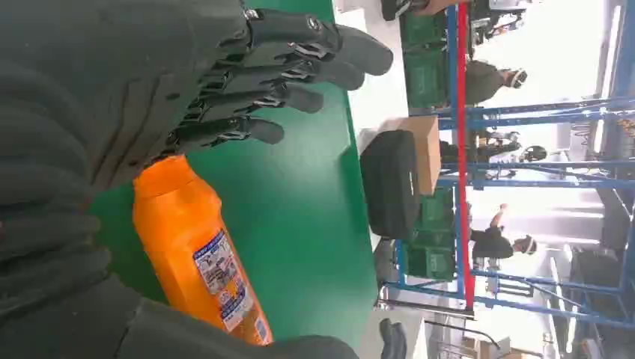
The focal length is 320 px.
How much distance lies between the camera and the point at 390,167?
82.2 cm

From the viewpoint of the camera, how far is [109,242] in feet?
0.893

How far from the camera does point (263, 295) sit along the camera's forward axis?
0.463m

